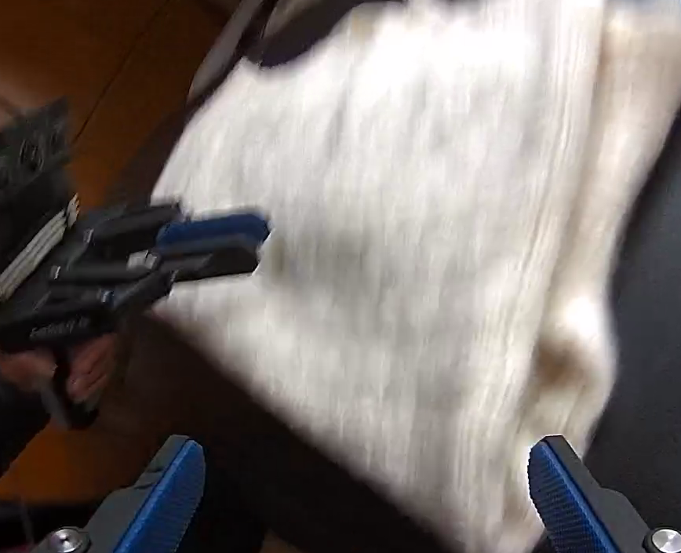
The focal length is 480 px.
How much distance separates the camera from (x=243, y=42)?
1026mm

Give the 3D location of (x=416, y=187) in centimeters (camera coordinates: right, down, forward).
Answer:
(3.3, -3.8, 20.4)

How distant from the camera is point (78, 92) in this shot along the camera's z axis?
1244mm

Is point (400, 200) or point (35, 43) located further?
point (35, 43)

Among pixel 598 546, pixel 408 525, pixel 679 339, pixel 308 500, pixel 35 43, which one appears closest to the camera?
pixel 598 546

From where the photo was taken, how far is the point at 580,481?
8.3cm

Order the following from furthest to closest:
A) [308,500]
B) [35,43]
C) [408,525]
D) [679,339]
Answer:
1. [35,43]
2. [308,500]
3. [408,525]
4. [679,339]

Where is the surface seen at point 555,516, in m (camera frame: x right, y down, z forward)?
(0.046, 0.052, 0.088)

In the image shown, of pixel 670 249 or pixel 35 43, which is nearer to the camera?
pixel 670 249

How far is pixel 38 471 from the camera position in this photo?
1024 mm

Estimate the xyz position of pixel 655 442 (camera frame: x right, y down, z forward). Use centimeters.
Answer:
(9.9, 5.1, 12.2)

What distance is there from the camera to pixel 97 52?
127.1cm

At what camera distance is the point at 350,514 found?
0.208m

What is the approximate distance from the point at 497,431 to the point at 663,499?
60mm

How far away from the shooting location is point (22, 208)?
0.674 feet

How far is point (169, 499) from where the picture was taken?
85 mm

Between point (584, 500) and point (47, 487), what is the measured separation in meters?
1.371

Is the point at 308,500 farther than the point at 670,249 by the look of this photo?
Yes

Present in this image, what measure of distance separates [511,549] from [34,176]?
272 millimetres

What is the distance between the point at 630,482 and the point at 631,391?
0.031 metres

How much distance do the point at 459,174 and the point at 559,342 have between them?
0.081 metres

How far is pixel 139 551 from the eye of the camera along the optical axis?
68 millimetres

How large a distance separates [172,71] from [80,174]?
46.1 cm
